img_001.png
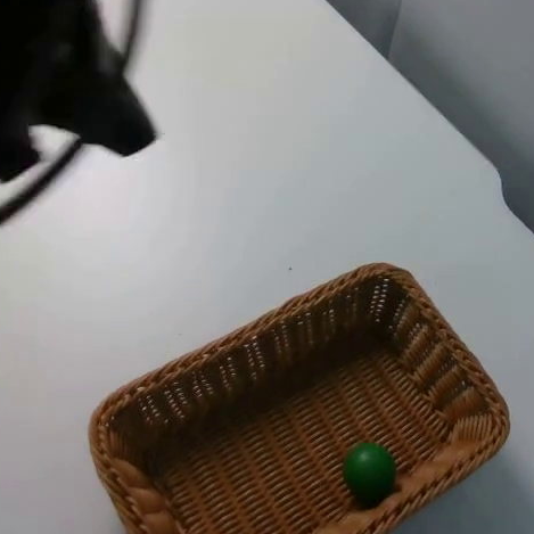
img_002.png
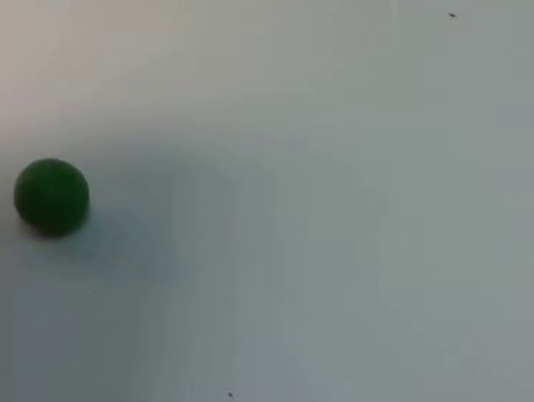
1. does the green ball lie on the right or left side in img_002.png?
left
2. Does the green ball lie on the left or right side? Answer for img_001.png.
right
